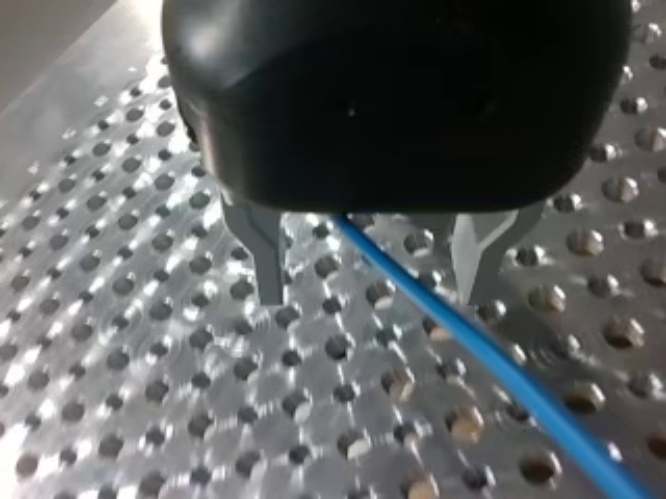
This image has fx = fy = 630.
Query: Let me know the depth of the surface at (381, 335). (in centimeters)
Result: 17.6 centimeters
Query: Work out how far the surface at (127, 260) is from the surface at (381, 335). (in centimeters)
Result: 9.7 centimeters
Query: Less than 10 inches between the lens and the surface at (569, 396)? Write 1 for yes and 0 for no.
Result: 1
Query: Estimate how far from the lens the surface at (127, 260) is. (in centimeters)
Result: 21.9 centimeters
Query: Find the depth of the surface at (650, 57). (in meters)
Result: 0.200 meters
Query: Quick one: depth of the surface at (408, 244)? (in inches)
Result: 7.5 inches
